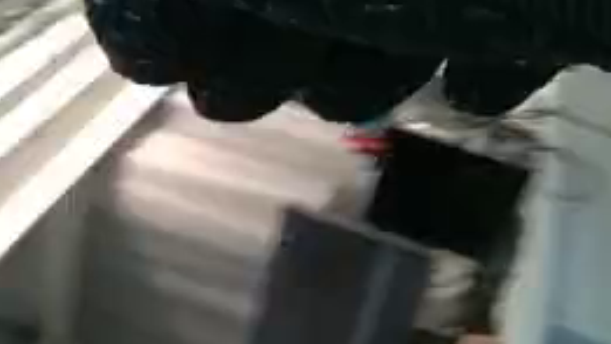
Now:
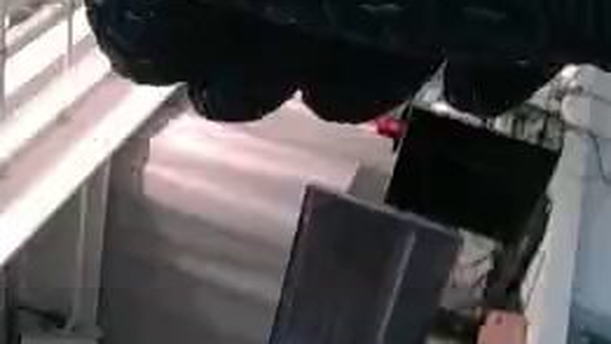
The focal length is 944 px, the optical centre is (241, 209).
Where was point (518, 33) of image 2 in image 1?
on the gripper
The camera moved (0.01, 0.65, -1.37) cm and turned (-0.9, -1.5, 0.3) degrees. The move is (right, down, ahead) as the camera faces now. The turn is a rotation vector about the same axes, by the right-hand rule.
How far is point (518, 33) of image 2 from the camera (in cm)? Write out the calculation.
Match in image 1: it moves with the camera, so can't triangulate
Depth ~ 6.3 cm
